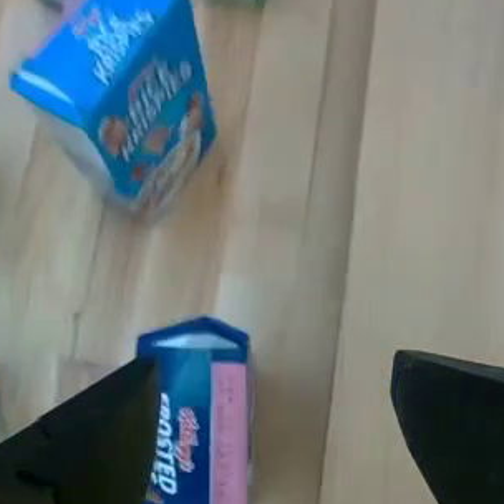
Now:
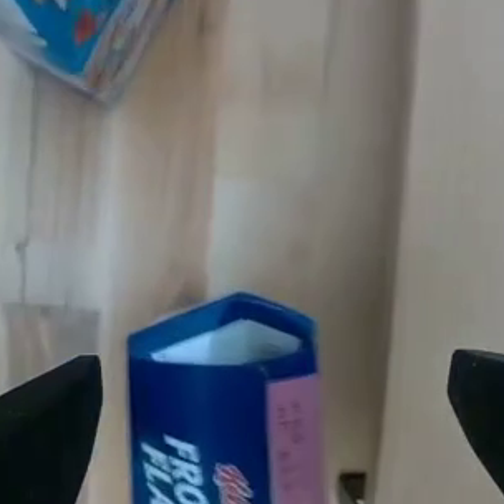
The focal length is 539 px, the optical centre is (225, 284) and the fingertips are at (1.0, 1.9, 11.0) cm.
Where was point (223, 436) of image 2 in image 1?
[186, 394]
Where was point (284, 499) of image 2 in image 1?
[218, 436]
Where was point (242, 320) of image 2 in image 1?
[206, 338]
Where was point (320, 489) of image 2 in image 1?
[243, 437]
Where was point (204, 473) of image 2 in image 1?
[172, 412]
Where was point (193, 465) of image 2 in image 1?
[166, 407]
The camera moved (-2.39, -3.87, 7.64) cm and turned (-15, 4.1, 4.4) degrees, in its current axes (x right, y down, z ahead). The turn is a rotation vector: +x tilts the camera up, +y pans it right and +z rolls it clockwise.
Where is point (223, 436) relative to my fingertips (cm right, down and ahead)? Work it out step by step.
Same point in image 1: (186, 394)
Lens distortion: small
Without the rotation = (186, 394) rotated by (15, -4.1, -4.4) degrees = (151, 256)
Disparity in y = 256 - 436 = -180 px
Pixels from centre = 256 - 284 = -28 px
Depth = (focal length * move down - pixels from centre * move ahead) / disparity = (539 * (-3.87) - (-28) * 7.64) / (-180) = (-2085.93 - (-213.92)) / (-180) = -1872.01 / (-180) = 10.4 cm
Right of the camera = (x - centre x) * depth / focal length = (223 - 225) * 10.4 / 539 = 0.0 cm
Down from the camera = (y - centre y) * depth / focal length = (436 - 284) * 10.4 / 539 = 2.9 cm
From the fingertips = (right, down, depth) - fingertips = (0.0, 2.9, 10.4) - (1.0, 1.9, 11.0) = (-1.0, 1.0, -0.6) cm
Between the fingers? yes
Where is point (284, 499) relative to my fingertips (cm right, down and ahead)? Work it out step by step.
Same point in image 1: (218, 436)
Lens distortion: small
Without the rotation = (218, 436) rotated by (15, -4.1, -4.4) degrees = (186, 293)
Disparity in y = 293 - 499 = -206 px
Pixels from centre = 293 - 284 = 9 px
Depth = (focal length * move down - pixels from centre * move ahead) / disparity = (539 * (-3.87) - 9 * 7.64) / (-206) = (-2085.93 - 68.76) / (-206) = -2154.69 / (-206) = 10.5 cm
Right of the camera = (x - centre x) * depth / focal length = (284 - 225) * 10.5 / 539 = 1.1 cm
Down from the camera = (y - centre y) * depth / focal length = (499 - 284) * 10.5 / 539 = 4.2 cm
From the fingertips = (right, down, depth) - fingertips = (1.1, 4.2, 10.5) - (1.0, 1.9, 11.0) = (0.1, 2.3, -0.5) cm
Between the fingers? no
